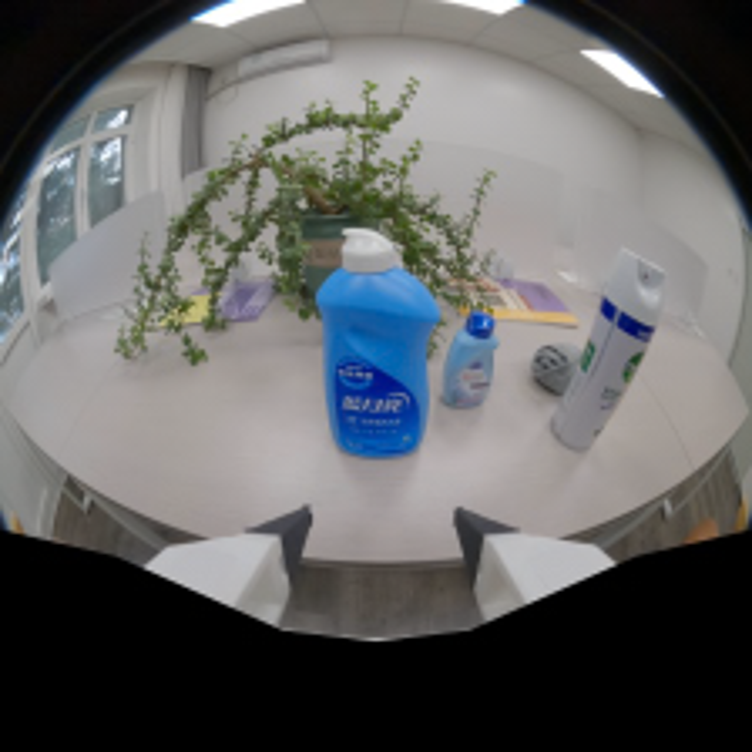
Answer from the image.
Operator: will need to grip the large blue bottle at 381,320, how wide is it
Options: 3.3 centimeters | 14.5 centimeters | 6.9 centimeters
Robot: 6.9 centimeters
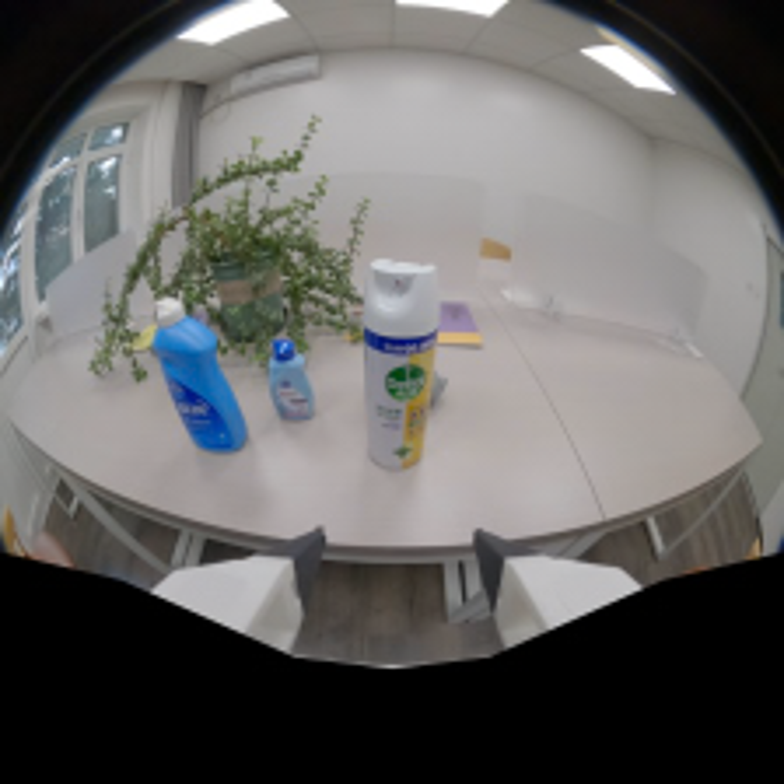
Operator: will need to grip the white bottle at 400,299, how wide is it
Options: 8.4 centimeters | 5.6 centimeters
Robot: 5.6 centimeters
